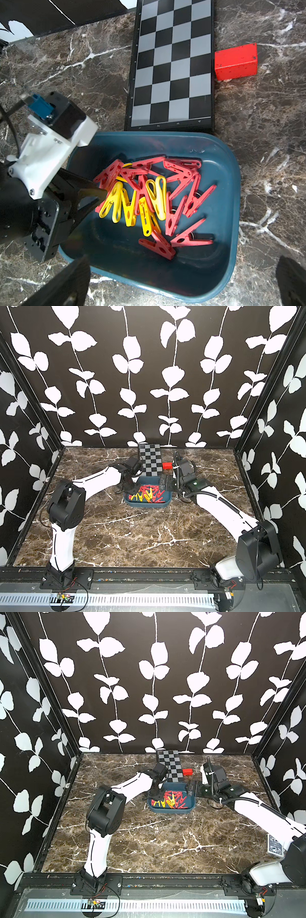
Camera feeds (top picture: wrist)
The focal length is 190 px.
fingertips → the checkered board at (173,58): 29 cm
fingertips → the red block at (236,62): 26 cm
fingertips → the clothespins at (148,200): 19 cm
